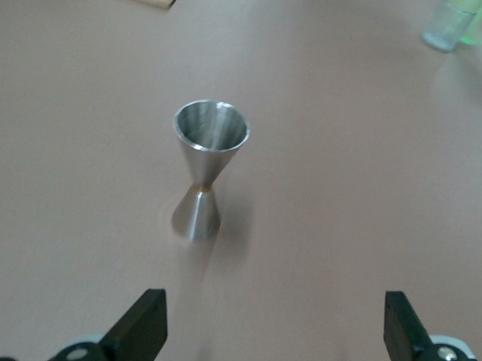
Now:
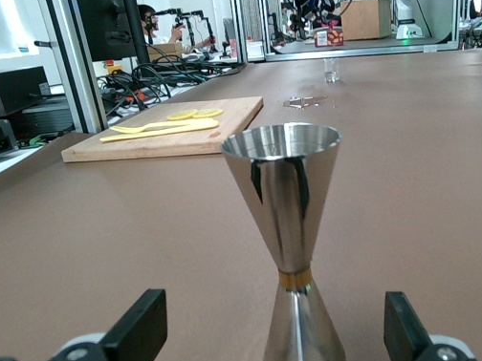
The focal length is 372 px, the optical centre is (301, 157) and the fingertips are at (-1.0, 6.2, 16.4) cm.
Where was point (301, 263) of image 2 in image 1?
[207, 183]
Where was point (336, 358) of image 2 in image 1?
[214, 225]
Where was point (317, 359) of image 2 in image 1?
[204, 226]
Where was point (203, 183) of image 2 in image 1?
[143, 43]
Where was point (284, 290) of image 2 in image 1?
[193, 192]
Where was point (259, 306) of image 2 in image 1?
[175, 179]
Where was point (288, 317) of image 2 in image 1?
[193, 203]
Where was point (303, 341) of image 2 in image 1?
[197, 218]
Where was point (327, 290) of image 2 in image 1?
[222, 179]
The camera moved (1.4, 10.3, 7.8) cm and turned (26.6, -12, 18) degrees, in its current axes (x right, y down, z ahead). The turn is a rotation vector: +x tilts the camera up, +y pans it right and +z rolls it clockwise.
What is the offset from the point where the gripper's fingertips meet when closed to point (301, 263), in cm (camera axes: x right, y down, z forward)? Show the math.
Match in image 1: (207, 183)
Lens distortion: small
Corrected for the turn = (207, 183) rotated by (-26.6, 12, -18) degrees = (322, 392)
Disparity in y = 392 − 263 = 129 px
Pixels from centre = 392 − 157 = 235 px
Depth = (focal length × move down − pixels from centre × move ahead) ÷ disparity = (372 × 10.3 − 235 × 7.8) ÷ 129 = (3831.6 − 1833) ÷ 129 = 1998.6 ÷ 129 = 15.5 cm
Right of the camera = (x − centre x) × depth ÷ focal length = (301 − 301) × 15.5 ÷ 372 = 0.0 cm
Down from the camera = (y − centre y) × depth ÷ focal length = (263 − 157) × 15.5 ÷ 372 = 4.4 cm
From the fingertips = (right, down, depth) − fingertips = (0.0, 4.4, 15.5) − (-1.0, 6.2, 16.4) = (1.0, -1.8, -0.9) cm
Is that point where the fingertips would close? no
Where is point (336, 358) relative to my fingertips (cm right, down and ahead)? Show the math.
Match in image 1: (214, 225)
Lens distortion: small
Corrected for the turn = (214, 225) rotated by (-26.6, 12, -18) degrees = (345, 448)
Disparity in y = 448 − 358 = 90 px
Pixels from centre = 448 − 157 = 291 px
Depth = (focal length × move down − pixels from centre × move ahead) ÷ disparity = (372 × 10.3 − 291 × 7.8) ÷ 90 = (3831.6 − 2269.8) ÷ 90 = 1561.8 ÷ 90 = 17.4 cm
Right of the camera = (x − centre x) × depth ÷ focal length = (336 − 301) × 17.4 ÷ 372 = 1.6 cm
Down from the camera = (y − centre y) × depth ÷ focal length = (358 − 157) × 17.4 ÷ 372 = 9.4 cm
From the fingertips = (right, down, depth) − fingertips = (1.6, 9.4, 17.4) − (-1.0, 6.2, 16.4) = (2.6, 3.2, 1.0) cm
Is that point where the fingertips would close? no
